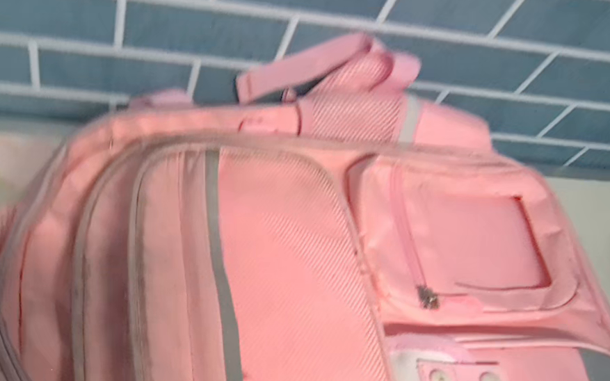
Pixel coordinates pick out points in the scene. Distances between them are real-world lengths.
Report the point-to-point distance between pixel <258, 236> and pixel <302, 27>.
Answer:
169 millimetres
Which is the closer of the two, pixel <221, 162> or pixel <220, 356>?
Answer:
Pixel <220, 356>
Relative to the camera, is pixel <258, 236> farther off than pixel <302, 27>?
Answer:
No
Calculate the distance from pixel <17, 343> to pixel <390, 76>.
Answer:
325 millimetres
Distance of pixel <390, 76> from camera < 700 millimetres?
Answer:
Yes
what is distance of pixel <17, 343> to the camera
Answer:
197 millimetres
